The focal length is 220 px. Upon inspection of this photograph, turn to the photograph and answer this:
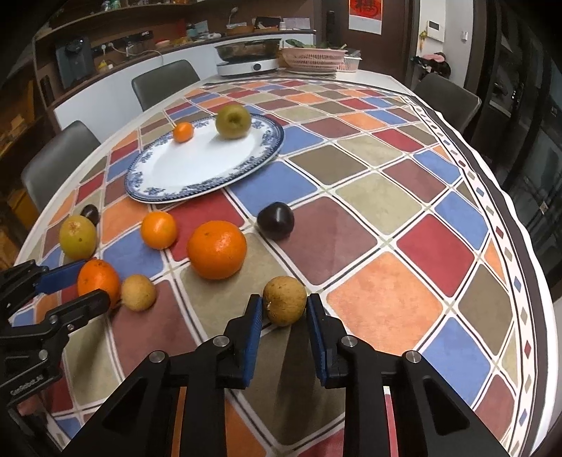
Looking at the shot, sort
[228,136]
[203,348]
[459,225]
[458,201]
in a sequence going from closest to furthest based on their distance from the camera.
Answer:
[203,348], [459,225], [458,201], [228,136]

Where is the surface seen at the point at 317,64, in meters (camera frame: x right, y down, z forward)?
(0.109, -0.590, 0.537)

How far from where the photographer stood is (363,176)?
0.212 metres

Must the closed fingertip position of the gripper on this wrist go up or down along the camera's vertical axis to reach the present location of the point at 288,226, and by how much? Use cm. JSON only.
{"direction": "up", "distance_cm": 4.8}

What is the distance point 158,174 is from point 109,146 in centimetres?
31.6

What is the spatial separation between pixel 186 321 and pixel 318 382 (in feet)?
0.304

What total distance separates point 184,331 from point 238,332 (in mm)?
65

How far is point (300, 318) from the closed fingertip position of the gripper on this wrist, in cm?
1.4

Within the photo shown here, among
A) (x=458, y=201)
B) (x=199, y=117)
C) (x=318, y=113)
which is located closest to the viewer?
(x=458, y=201)

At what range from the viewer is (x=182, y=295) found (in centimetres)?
14.0

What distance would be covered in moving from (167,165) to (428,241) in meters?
0.310

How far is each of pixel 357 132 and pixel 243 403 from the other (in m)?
0.342

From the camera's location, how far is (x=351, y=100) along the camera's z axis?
15.19 inches

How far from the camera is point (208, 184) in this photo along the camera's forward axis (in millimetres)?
194

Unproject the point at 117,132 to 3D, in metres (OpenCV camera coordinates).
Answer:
(-0.459, -0.302, 0.407)

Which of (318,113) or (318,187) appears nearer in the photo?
(318,187)

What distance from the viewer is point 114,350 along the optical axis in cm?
11.1

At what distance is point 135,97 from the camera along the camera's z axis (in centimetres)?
80.2

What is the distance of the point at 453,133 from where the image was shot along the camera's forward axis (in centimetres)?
32.3

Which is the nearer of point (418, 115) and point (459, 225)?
point (459, 225)

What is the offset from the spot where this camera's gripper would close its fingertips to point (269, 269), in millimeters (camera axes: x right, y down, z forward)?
(-11, -17, 22)

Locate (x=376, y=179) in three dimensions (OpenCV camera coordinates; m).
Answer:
(0.098, -0.067, 0.210)

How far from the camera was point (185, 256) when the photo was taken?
161 millimetres

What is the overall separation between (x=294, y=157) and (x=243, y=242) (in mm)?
145

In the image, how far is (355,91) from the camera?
0.448 m

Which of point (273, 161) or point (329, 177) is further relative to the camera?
point (273, 161)

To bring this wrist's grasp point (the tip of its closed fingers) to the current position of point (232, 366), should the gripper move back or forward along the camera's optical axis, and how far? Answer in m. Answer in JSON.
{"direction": "back", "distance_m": 0.062}
